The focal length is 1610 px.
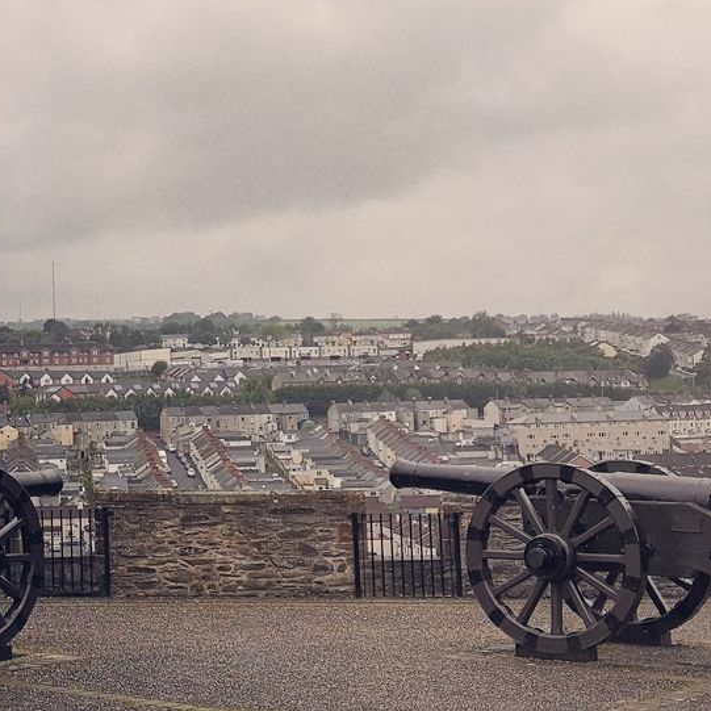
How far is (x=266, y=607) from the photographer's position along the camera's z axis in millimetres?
14056

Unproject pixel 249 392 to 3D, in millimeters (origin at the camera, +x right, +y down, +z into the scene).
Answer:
(-1764, 606, 26632)

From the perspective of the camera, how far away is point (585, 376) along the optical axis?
27.2 metres

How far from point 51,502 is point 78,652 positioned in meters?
5.14

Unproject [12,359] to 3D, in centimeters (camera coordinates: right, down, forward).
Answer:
(-634, 7, 2963)

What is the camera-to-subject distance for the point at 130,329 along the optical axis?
33.9 metres

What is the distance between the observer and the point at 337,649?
11.3 m

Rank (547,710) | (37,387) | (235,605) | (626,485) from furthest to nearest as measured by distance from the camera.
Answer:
(37,387) > (235,605) > (626,485) > (547,710)

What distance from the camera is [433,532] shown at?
600 inches

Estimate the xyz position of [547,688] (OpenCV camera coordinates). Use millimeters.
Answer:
(1140, 1974, 9720)

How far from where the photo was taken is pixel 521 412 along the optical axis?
20.5m

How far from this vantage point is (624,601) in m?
10.7

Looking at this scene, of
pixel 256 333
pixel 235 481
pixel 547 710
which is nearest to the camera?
pixel 547 710

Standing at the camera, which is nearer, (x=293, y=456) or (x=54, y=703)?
(x=54, y=703)

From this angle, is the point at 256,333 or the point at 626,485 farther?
the point at 256,333

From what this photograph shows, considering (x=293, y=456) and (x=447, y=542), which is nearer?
(x=447, y=542)

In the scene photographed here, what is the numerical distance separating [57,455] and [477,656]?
8994mm

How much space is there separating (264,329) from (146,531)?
70.8 feet

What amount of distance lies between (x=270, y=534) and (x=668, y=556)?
201 inches

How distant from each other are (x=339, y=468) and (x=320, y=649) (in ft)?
17.8

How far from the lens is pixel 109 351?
3137 centimetres

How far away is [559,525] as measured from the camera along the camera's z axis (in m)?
11.1

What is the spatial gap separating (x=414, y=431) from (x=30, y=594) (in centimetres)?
616
